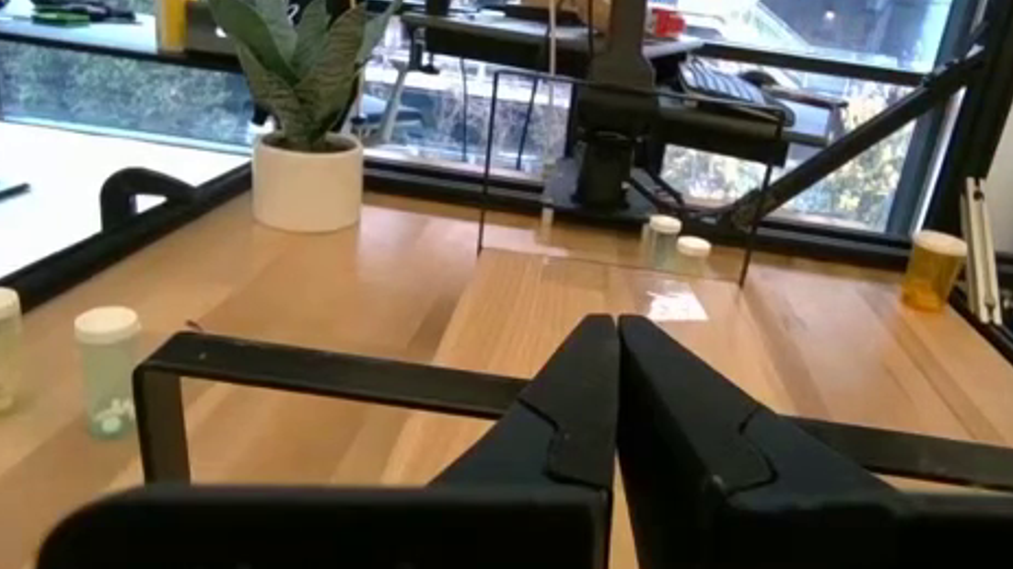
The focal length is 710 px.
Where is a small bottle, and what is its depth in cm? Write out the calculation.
Location: (106, 327)
Opposite edges: (108, 307), (108, 436)
Apparent span = 436 - 307 = 129 px
Actual span: about 6.6 cm
Distance = focal length * actual span / apparent span = 710 * 6.6 / 129 = 36.3 cm
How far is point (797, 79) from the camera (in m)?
2.258
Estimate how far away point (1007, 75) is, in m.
0.712
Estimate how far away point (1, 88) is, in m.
2.225
